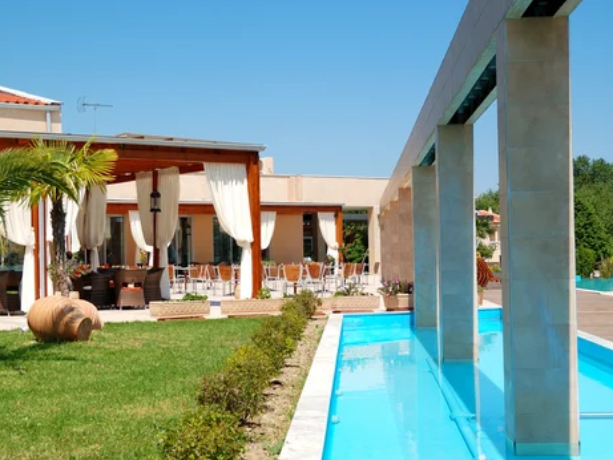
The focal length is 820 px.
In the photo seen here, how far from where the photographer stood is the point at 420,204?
12.9 m

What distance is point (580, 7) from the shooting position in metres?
5.30

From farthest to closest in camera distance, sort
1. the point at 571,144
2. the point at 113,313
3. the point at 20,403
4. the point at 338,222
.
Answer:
the point at 338,222 > the point at 113,313 > the point at 20,403 > the point at 571,144

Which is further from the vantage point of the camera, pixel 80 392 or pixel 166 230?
pixel 166 230

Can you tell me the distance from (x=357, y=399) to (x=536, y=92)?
396 cm

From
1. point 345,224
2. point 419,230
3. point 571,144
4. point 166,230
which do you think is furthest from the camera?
point 345,224

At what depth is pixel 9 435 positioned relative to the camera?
5664 mm

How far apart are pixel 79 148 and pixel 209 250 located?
14.2m

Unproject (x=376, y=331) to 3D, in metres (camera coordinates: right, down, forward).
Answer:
(1.20, 1.74, 14.05)

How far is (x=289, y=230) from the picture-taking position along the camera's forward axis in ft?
102

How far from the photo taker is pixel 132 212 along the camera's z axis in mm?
25577

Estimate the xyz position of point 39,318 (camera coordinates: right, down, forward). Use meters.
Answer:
(-3.55, 1.18, 10.75)

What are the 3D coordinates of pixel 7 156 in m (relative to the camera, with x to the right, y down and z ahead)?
(-3.33, -0.82, 8.99)

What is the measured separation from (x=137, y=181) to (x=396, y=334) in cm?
843

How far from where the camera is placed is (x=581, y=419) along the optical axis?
6970mm

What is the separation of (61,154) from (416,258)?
233 inches

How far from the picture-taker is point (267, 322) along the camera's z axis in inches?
379

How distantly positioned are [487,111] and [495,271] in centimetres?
2147

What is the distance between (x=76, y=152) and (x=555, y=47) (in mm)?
10186

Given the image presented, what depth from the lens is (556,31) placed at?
541 centimetres

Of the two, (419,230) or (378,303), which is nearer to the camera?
(419,230)

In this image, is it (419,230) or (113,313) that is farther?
(113,313)

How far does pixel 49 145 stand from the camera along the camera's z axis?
1484 centimetres
